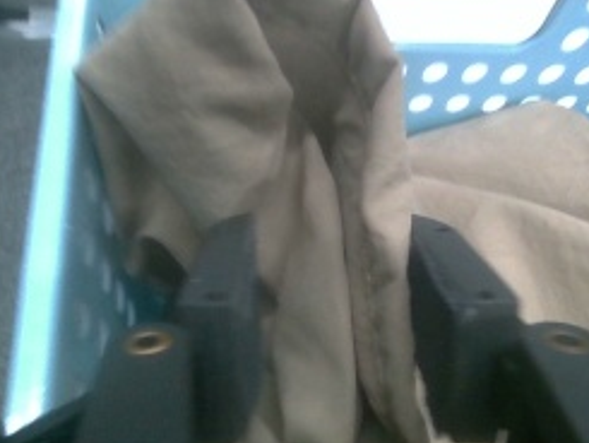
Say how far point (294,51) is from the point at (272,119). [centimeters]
~1.4cm.
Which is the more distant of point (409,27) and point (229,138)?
Point (409,27).
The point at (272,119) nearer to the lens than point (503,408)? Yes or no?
No.
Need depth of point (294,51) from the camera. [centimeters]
~9.9cm.
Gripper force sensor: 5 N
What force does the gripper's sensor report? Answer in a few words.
5 N
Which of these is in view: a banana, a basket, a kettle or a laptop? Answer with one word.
Basket
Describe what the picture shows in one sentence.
A dark two-fingered gripper reaches over rumpled tan fabric in a light blue plastic basket with holes in its sides.
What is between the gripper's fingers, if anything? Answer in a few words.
Folds of tan fabric
